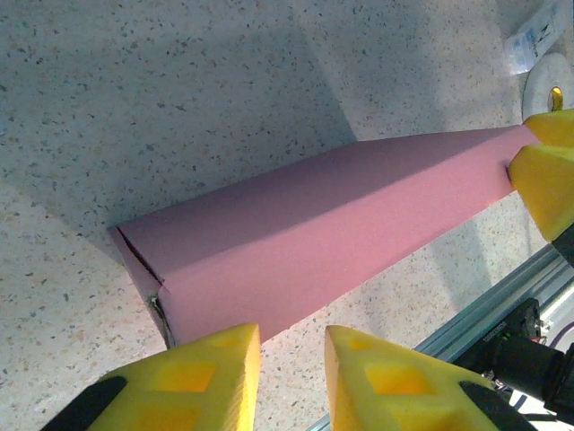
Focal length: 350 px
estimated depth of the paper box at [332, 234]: 11.5 cm
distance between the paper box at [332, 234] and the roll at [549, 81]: 47.4 cm
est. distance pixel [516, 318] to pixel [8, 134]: 55.5 cm
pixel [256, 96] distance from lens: 24.1 cm
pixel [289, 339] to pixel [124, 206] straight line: 16.0 cm
